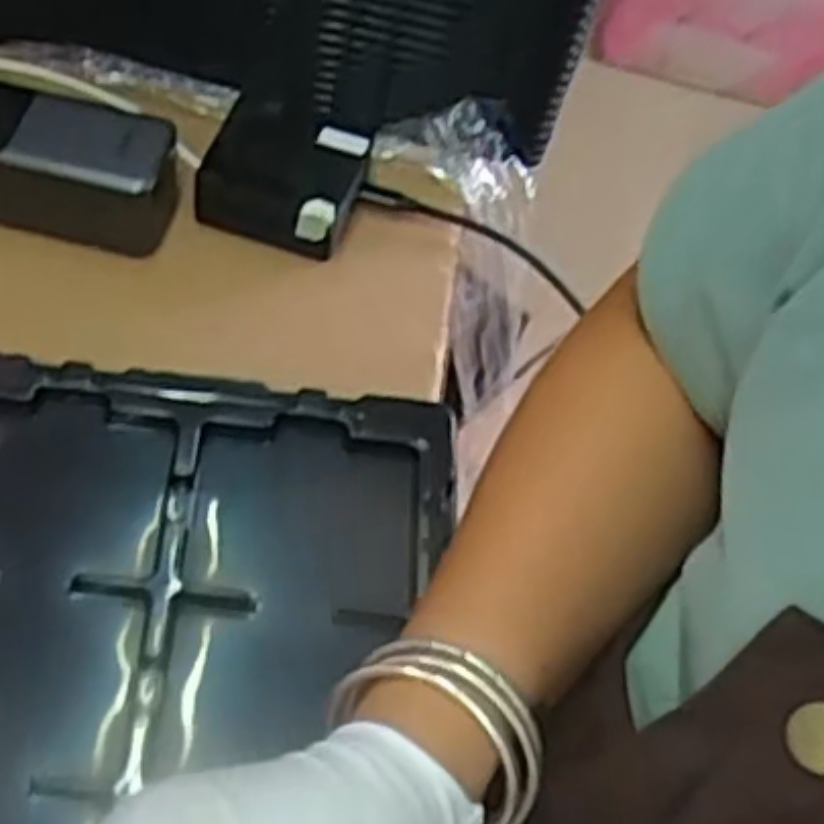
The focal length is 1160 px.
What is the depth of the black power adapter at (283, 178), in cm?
61.2
